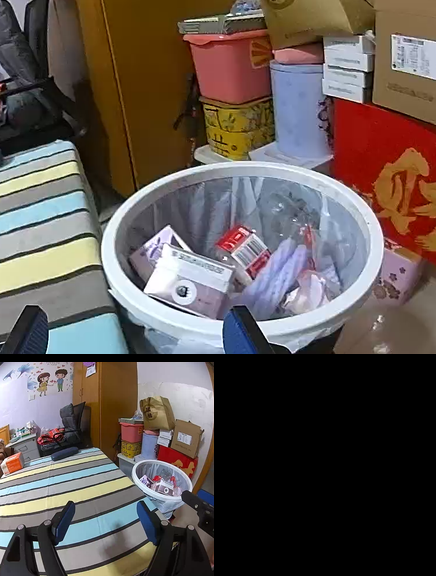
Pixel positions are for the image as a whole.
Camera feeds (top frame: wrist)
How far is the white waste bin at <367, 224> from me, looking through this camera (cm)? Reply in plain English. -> The range from the camera to the white waste bin at <367, 224> is 28.4 cm.
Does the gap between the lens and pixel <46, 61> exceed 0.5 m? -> Yes
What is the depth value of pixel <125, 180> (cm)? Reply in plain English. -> In this image, the depth of pixel <125, 180> is roughly 114.2 cm.
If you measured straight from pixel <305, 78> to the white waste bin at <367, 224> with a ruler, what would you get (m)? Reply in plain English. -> Measured point to point, pixel <305, 78> and the white waste bin at <367, 224> are 0.650 m apart.
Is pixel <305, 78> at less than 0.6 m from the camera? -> No
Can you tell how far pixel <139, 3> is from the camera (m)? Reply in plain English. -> From the lens, pixel <139, 3> is about 0.914 m away.
